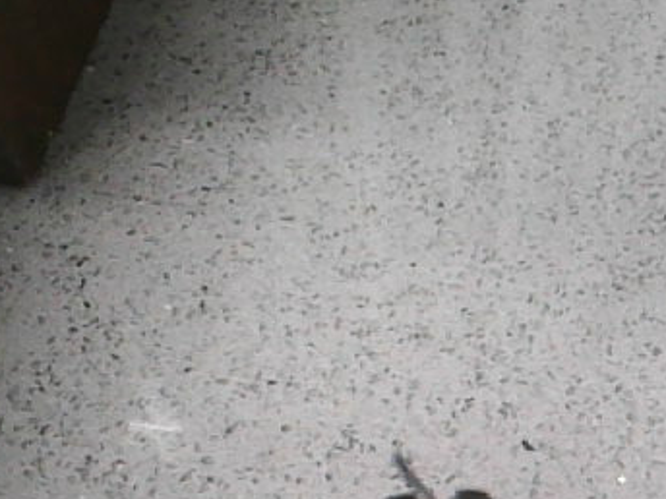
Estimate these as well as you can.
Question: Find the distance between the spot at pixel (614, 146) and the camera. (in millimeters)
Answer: From where the picture was taken, the spot at pixel (614, 146) is about 302mm away.

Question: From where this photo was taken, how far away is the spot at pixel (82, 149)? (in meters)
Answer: The z-distance from the camera to the spot at pixel (82, 149) is 0.317m.

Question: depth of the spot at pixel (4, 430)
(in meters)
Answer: The estimated depth of the spot at pixel (4, 430) from the camera is 0.267m.

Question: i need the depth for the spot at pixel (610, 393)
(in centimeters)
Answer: Along the camera's viewing axis, the spot at pixel (610, 393) is 25.6cm out.

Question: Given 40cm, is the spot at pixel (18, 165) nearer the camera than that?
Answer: Yep

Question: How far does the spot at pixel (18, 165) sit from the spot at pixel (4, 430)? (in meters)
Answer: The 3D distance between the spot at pixel (4, 430) and the spot at pixel (18, 165) comes to 0.082m.

